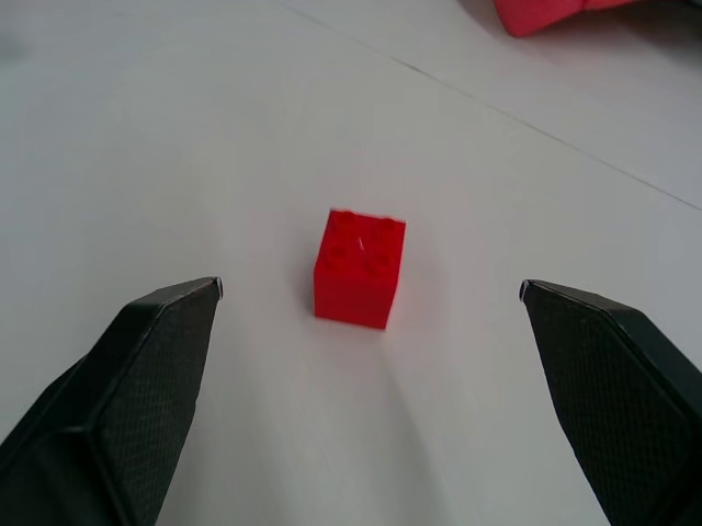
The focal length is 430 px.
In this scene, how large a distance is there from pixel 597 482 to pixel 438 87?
0.893 feet

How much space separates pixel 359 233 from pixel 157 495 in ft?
0.38

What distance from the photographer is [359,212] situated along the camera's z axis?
0.708 ft

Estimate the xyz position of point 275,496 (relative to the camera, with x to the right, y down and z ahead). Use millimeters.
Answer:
(-23, 77, 142)

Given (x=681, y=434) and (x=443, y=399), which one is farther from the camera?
(x=443, y=399)

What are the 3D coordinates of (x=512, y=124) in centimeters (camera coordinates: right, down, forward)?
(10.7, -8.9, 27.5)

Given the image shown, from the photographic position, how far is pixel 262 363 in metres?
0.17

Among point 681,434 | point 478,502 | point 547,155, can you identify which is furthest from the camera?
point 547,155

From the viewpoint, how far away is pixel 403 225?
0.17 metres

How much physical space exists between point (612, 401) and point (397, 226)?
0.358 feet

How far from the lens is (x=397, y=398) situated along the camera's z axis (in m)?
0.17

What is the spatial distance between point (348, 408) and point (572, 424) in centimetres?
9.6

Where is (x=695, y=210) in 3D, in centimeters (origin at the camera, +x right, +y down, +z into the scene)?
(19.9, -3.0, 24.3)

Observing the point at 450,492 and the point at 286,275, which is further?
the point at 286,275

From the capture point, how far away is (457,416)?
0.16 meters

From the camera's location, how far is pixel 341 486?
146 mm

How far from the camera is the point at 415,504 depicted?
0.14 metres

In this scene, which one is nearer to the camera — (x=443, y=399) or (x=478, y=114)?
(x=443, y=399)

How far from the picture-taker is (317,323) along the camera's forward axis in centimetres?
18.1

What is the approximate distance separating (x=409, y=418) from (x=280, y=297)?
2.85 inches

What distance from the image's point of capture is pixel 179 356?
0.08 metres

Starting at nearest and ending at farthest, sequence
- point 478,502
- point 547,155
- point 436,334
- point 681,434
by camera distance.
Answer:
point 681,434, point 478,502, point 436,334, point 547,155
